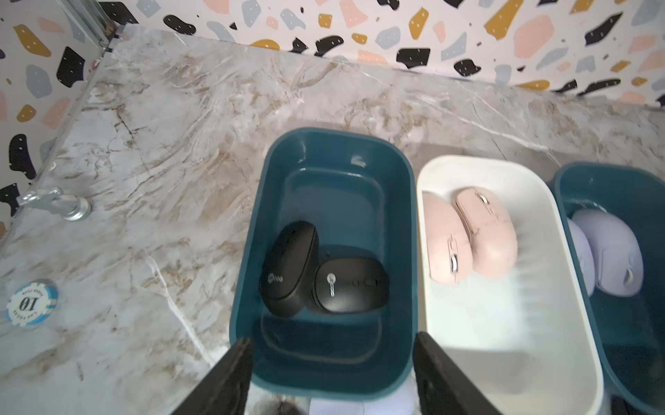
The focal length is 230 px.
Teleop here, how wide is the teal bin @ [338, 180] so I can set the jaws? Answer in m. 0.164m
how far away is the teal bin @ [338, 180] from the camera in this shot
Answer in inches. 12.3in
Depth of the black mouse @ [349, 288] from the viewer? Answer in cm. 24.6cm
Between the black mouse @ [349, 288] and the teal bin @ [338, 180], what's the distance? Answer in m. 0.134m
